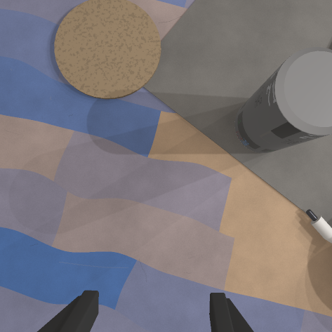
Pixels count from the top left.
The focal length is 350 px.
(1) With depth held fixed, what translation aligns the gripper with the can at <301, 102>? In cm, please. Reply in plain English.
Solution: Lining the jaws up with the can at <301, 102> requires a translation of 7.8 cm right and 7.9 cm up.
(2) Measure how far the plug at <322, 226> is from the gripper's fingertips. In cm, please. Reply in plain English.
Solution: The plug at <322, 226> lies roughly 22.9 cm from the fingertips.
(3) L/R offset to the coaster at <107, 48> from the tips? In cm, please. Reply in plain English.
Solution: The lateral offset of the coaster at <107, 48> from the gripper fingertips is 6.2 cm left.
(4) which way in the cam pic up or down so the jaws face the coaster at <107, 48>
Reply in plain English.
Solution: In the camera picture, the vertical way to aim at the coaster at <107, 48> is up.
